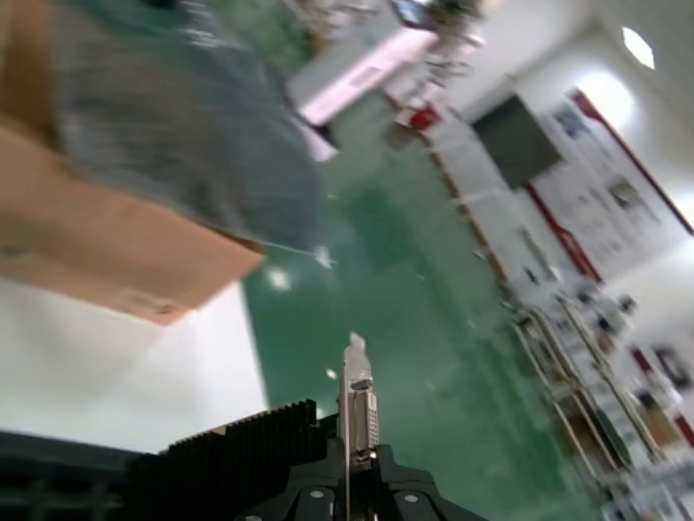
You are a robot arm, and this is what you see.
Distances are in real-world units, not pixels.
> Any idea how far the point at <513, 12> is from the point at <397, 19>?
~526 cm
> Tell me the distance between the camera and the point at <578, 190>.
~731 cm
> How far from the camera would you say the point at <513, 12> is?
~742 cm
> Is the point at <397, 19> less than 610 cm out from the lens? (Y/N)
Y
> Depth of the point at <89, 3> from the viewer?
~35 cm
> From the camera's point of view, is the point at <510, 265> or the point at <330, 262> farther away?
the point at <510, 265>
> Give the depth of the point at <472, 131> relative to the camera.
~804 cm
